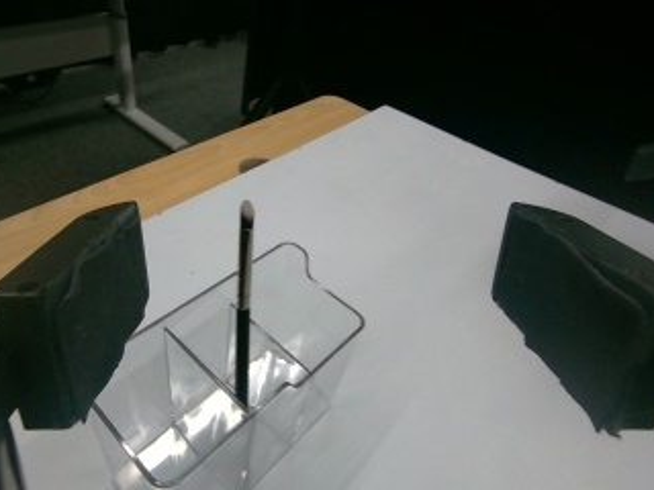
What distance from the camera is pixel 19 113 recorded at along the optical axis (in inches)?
64.84

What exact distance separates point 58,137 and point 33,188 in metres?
0.325

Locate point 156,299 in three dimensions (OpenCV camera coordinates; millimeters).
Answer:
(-128, 41, 324)

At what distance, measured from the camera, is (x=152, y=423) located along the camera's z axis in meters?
0.209

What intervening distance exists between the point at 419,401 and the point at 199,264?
197 mm

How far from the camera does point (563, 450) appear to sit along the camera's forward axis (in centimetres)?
30.0

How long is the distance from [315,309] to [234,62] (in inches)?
96.35

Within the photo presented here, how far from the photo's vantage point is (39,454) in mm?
231

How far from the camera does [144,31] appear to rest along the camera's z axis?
216.0cm

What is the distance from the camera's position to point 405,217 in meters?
0.462

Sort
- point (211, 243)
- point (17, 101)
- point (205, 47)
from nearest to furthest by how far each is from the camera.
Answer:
point (211, 243) → point (17, 101) → point (205, 47)

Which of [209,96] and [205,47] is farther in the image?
[205,47]

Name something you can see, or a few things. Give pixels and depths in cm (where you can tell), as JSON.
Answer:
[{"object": "box", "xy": [313, 393]}, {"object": "pen", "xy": [242, 307], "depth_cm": 22.0}]

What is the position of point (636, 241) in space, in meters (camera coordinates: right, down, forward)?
(0.329, -0.003, 0.499)

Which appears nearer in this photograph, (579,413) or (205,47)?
(579,413)

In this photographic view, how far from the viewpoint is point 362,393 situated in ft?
0.988

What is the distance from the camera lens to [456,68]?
1.080m

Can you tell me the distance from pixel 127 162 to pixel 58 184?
0.815ft
